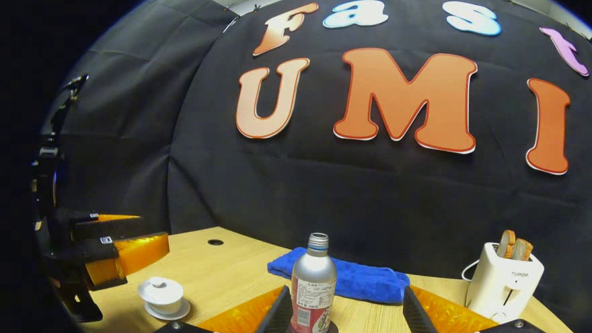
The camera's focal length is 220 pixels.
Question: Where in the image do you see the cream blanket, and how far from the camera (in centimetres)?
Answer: Not in this picture

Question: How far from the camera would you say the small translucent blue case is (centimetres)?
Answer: Not in view

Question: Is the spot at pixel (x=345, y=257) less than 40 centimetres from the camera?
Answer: No

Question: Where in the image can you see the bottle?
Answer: (x=313, y=286)

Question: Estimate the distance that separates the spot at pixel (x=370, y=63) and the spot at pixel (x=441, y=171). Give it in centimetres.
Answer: 36.5 centimetres

